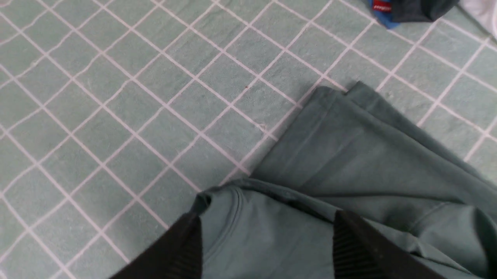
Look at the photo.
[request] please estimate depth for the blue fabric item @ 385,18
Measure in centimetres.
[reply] 36.1 cm
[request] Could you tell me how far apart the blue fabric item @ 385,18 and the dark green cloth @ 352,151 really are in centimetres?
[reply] 15.2 cm
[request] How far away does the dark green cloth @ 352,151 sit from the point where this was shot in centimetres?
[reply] 30.9 cm
